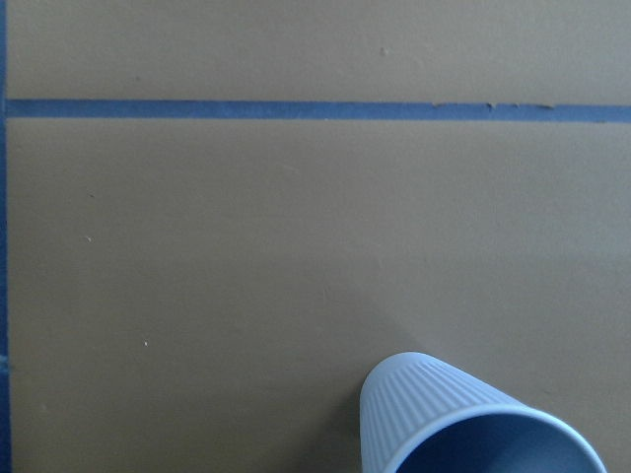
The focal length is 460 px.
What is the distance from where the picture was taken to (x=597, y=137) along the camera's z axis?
0.260 metres

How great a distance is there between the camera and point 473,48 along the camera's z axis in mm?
256

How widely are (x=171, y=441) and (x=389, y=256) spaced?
6.17 inches

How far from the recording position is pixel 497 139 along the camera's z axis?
257 mm

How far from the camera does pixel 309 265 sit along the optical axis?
252 millimetres

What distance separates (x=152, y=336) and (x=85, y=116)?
0.123m

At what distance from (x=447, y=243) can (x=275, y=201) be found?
0.098 m

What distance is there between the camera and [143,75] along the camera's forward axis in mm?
246

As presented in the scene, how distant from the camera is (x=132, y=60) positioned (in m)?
0.246

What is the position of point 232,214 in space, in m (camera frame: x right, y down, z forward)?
(-0.046, -0.014, 0.250)

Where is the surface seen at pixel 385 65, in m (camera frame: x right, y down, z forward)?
(0.039, -0.096, 0.253)

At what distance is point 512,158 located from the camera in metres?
0.258

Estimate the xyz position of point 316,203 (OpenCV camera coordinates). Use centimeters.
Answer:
(0.1, -2.0, 25.2)

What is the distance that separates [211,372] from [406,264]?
0.402 ft

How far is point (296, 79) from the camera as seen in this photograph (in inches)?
9.87

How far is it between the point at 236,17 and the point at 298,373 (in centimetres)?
19.8

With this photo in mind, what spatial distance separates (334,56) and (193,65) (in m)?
0.077

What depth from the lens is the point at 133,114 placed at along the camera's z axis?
0.807 ft
